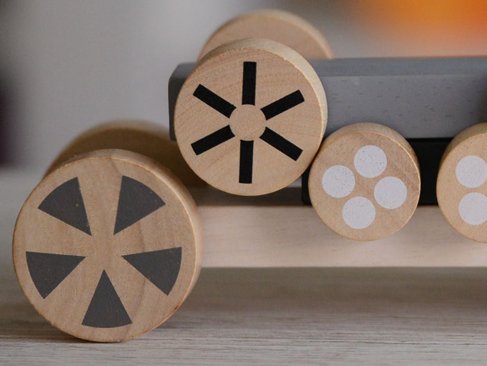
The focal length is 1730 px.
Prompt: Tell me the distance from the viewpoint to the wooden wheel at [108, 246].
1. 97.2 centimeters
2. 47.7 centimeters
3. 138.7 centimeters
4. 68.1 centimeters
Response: 2

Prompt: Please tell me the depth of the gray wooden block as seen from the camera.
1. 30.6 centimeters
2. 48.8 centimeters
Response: 2

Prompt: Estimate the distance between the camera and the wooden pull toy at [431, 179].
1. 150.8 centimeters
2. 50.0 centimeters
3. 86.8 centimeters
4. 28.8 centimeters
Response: 2

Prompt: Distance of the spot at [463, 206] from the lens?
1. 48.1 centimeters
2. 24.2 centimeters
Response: 1

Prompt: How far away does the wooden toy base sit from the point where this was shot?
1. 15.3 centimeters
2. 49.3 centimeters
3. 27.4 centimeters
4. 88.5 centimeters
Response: 2

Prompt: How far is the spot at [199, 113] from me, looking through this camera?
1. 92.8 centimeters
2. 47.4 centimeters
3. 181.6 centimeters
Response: 2

